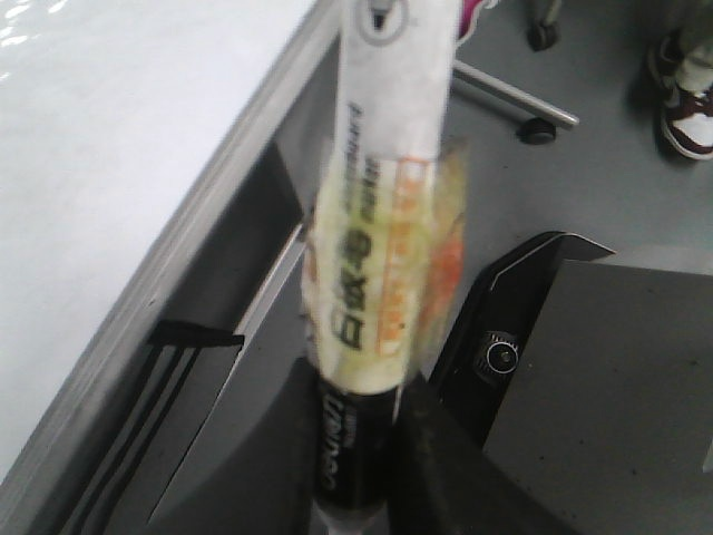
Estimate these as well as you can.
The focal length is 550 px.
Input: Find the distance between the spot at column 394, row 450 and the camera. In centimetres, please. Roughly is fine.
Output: 10 cm, roughly.
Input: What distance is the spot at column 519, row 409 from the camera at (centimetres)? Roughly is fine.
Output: It's 77 cm away.
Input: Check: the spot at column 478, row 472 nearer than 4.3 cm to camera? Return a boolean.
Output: false
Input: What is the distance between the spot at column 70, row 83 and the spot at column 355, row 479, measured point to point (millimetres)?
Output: Estimated: 172 mm.
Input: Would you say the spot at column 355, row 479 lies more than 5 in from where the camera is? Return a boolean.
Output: false
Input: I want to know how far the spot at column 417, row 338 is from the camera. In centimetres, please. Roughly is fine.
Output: 9 cm or so.
